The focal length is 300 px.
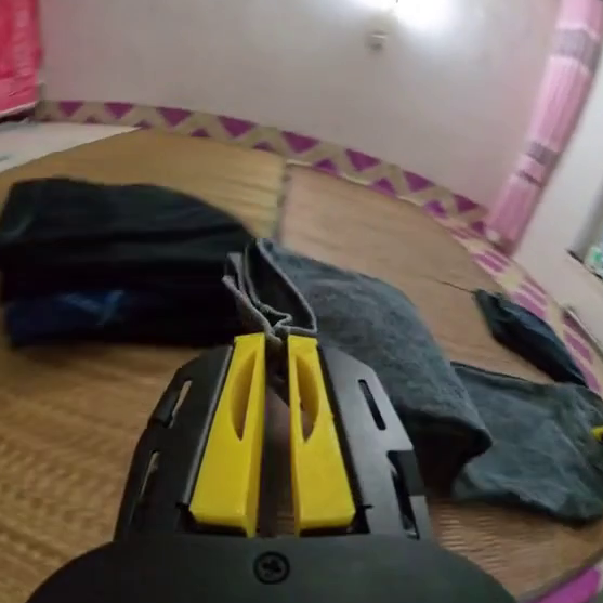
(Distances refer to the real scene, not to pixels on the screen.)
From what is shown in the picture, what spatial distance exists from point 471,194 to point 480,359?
186.0 centimetres

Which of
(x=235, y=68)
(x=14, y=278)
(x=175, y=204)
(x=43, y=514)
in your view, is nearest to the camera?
(x=43, y=514)

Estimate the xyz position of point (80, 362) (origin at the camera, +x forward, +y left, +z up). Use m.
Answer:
(0.265, 0.232, -0.059)

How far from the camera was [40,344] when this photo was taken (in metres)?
0.259

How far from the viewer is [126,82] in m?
1.448

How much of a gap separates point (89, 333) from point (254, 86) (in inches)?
72.57

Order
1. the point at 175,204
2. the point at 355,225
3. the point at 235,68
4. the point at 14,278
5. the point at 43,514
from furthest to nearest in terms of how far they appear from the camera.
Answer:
the point at 235,68, the point at 355,225, the point at 175,204, the point at 14,278, the point at 43,514

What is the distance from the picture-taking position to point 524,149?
1.598m

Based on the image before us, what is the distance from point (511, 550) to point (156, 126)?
2.290 metres

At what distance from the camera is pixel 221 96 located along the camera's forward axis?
5.210 ft

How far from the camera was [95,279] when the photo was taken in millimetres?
270

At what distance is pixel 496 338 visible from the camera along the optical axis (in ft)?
2.192

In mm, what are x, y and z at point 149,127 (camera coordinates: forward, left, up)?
(1631, 933, 1131)

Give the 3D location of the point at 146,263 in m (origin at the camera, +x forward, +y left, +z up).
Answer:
(0.297, 0.162, 0.043)

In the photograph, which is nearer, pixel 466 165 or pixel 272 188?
pixel 272 188

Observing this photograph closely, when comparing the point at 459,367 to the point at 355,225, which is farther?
the point at 355,225

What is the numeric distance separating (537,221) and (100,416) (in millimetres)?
2285

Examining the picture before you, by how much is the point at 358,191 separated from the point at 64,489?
1.739 meters

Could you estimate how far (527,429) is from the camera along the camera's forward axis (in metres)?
0.391

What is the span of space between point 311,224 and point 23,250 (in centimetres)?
74.5

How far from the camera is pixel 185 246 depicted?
1.110ft

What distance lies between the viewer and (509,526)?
0.249 m

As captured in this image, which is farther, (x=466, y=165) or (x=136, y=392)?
(x=466, y=165)
